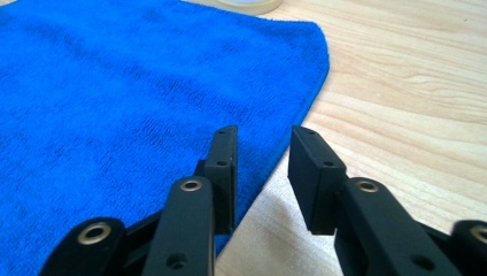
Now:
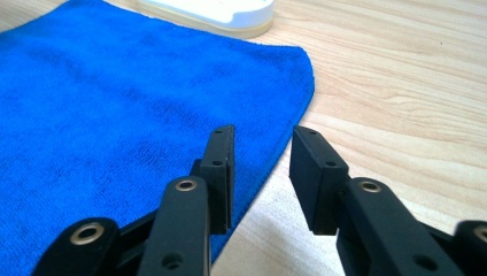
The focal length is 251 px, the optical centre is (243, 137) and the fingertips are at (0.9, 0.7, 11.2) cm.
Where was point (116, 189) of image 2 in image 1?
[119, 169]
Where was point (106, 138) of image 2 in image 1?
[108, 117]
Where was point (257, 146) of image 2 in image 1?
[269, 126]
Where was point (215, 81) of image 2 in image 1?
[222, 58]
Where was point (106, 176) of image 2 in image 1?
[108, 156]
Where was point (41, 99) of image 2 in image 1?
[40, 76]
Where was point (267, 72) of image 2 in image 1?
[278, 49]
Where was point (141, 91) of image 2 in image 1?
[145, 68]
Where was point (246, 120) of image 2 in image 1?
[257, 98]
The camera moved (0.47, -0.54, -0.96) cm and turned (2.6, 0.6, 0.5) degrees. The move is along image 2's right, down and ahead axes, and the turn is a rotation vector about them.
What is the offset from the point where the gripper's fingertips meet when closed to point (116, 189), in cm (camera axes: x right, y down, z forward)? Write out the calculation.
In image 1: (119, 169)
Lens distortion: small
Without the rotation = (119, 169) rotated by (-2.6, -0.6, -0.5) degrees = (115, 182)
Shift in y = 182 - 189 = -7 px, too small to triangulate
Estimated depth ≈ 13.7 cm
Right of the camera = (x - centre x) × depth / focal length = (116 - 243) × 13.7 / 251 = -6.9 cm
Down from the camera = (y - centre y) × depth / focal length = (189 - 137) × 13.7 / 251 = 2.8 cm
Offset = (right, down, depth) - fingertips = (-6.9, 2.8, 13.7) - (0.9, 0.7, 11.2) = (-7.8, 2.1, 2.5) cm
Would the fingertips close on that exact spot? no
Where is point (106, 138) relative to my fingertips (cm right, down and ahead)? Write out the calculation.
In image 1: (108, 117)
Lens distortion: small
Without the rotation = (108, 117) rotated by (-2.6, -0.6, -0.5) degrees = (105, 130)
Shift in y = 130 - 138 = -8 px, too small to triangulate
Estimated depth ≈ 16.0 cm
Right of the camera = (x - centre x) × depth / focal length = (106 - 243) × 16.0 / 251 = -8.7 cm
Down from the camera = (y - centre y) × depth / focal length = (138 - 137) × 16.0 / 251 = 0.1 cm
Offset = (right, down, depth) - fingertips = (-8.7, 0.1, 16.0) - (0.9, 0.7, 11.2) = (-9.6, -0.6, 4.8) cm
Would the fingertips close on that exact spot? no
